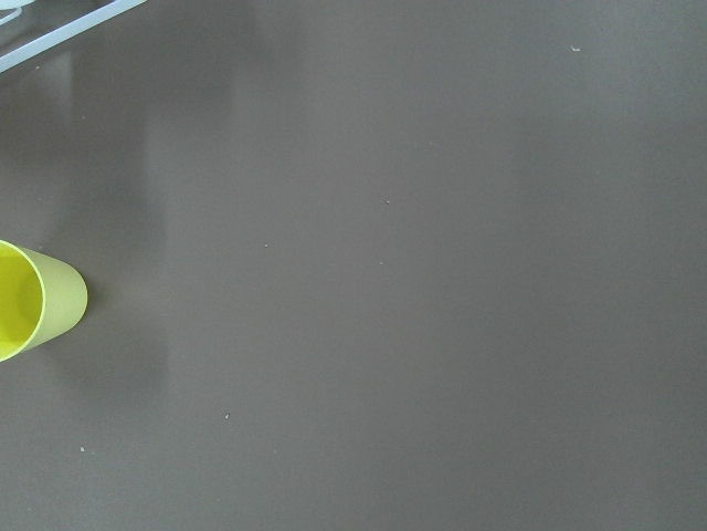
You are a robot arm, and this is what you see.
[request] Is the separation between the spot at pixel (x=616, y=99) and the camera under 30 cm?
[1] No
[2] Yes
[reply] [1] No
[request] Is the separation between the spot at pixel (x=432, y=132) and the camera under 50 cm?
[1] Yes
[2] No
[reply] [1] Yes
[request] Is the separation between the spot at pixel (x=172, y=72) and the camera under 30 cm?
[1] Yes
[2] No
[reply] [2] No
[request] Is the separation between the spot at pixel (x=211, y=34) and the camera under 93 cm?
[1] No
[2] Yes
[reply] [2] Yes
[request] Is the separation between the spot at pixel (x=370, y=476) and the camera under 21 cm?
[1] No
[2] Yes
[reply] [1] No
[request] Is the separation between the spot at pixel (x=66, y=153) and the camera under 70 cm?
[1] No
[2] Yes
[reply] [2] Yes
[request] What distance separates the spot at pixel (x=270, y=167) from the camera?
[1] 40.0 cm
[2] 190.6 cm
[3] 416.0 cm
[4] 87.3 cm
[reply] [1] 40.0 cm
